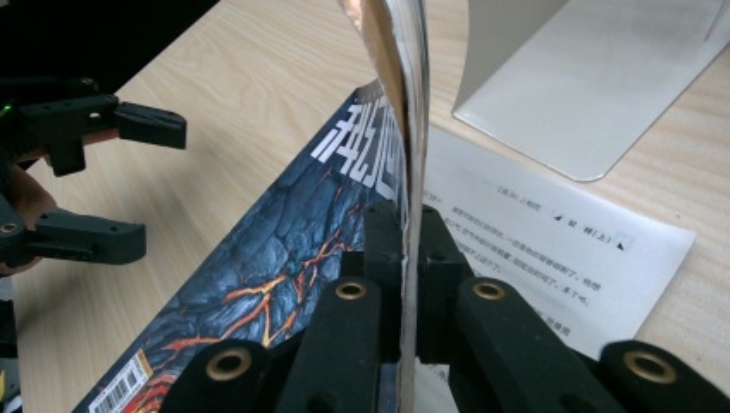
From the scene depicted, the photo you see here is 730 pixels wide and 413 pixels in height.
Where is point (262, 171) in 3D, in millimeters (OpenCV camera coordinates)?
(-68, -23, 251)

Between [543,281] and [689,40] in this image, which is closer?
[543,281]

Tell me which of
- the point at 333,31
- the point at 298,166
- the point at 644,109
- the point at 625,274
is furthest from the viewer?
the point at 333,31

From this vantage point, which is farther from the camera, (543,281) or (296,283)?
(296,283)

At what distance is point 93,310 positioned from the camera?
0.800 feet

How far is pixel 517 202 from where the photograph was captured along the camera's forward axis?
175mm

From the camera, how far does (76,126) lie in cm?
21.7

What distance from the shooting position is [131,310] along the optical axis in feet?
0.76

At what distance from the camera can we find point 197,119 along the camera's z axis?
1.035 ft

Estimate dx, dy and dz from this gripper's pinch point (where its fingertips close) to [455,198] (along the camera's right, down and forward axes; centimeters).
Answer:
(3.7, -1.0, 7.5)

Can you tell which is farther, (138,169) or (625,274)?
(138,169)

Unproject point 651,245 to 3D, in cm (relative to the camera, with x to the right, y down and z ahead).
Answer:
(11.2, 1.5, 14.4)

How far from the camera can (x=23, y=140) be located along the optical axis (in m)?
0.20

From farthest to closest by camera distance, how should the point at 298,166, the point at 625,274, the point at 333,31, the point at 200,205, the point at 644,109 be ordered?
the point at 333,31
the point at 200,205
the point at 298,166
the point at 644,109
the point at 625,274

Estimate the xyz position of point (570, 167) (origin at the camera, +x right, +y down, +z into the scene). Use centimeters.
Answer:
(9.6, -1.8, 17.3)

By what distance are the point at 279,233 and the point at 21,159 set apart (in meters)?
0.15

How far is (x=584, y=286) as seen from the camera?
0.480 ft

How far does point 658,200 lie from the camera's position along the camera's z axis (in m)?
0.15

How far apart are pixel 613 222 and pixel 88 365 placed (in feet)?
0.95

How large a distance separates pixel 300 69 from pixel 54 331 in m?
0.25

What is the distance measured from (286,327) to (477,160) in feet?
0.42

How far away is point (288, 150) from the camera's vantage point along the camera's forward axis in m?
0.25

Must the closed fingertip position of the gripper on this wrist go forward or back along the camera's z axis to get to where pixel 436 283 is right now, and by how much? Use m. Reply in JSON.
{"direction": "back", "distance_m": 0.036}

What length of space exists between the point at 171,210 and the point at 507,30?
250 millimetres

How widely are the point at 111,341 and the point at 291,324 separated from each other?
5.09 inches

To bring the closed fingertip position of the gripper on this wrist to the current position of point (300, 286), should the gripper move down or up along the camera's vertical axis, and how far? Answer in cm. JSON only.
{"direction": "down", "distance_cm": 3.4}

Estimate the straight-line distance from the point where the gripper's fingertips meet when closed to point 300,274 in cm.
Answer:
9.3
